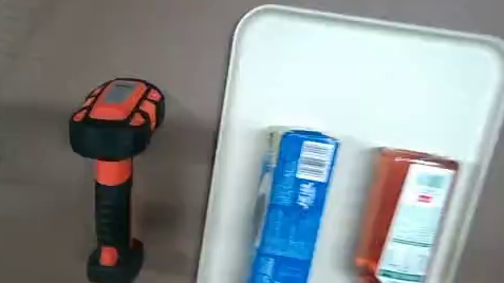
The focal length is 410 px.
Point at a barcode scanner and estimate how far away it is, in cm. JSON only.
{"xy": [112, 129], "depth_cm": 33.4}
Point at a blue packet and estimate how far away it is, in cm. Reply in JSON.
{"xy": [299, 158], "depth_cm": 36.3}
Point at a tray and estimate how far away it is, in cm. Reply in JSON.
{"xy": [372, 82], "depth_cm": 39.6}
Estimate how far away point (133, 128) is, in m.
0.34
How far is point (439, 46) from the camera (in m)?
0.39
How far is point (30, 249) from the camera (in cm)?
46.5
